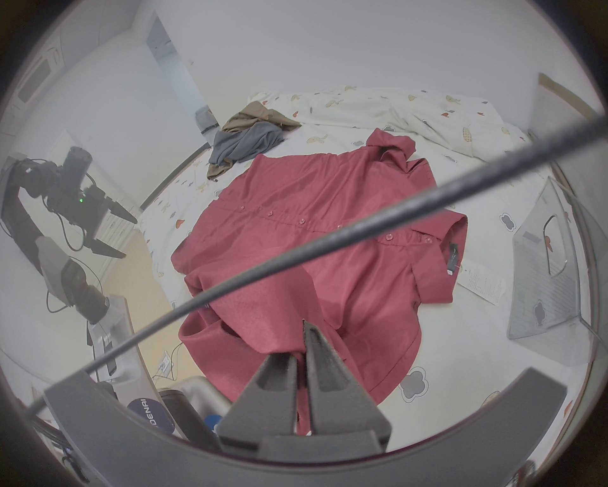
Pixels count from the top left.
What's the depth of pixel column 203, row 137 in this frame? Measure in inches.
102.1 inches
What's the depth of pixel column 424, row 255 in this frame? Measure in inches.
7.5 inches
What's the depth of pixel column 397, row 127 in this frame? Measure in inches.
17.9 inches
